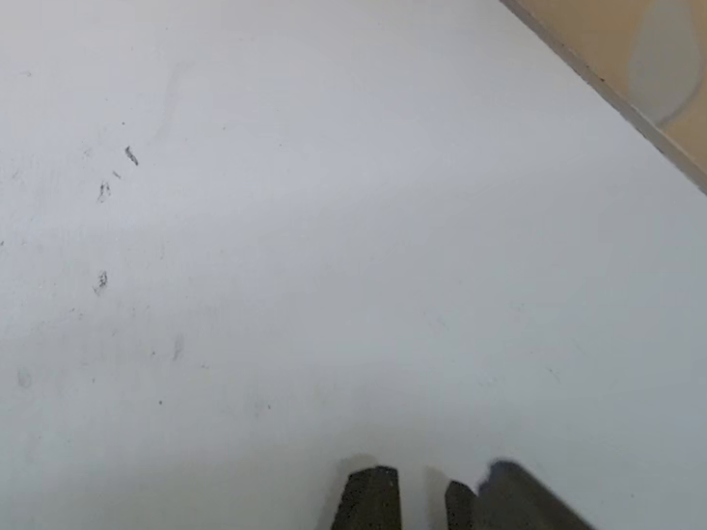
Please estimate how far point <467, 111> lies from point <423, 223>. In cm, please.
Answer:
approximately 8 cm
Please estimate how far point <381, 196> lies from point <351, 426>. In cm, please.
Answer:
approximately 10 cm
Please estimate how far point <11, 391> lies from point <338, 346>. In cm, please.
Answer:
approximately 11 cm
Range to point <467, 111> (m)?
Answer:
approximately 0.33 m
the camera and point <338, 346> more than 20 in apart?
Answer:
no
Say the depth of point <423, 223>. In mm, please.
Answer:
approximately 279 mm
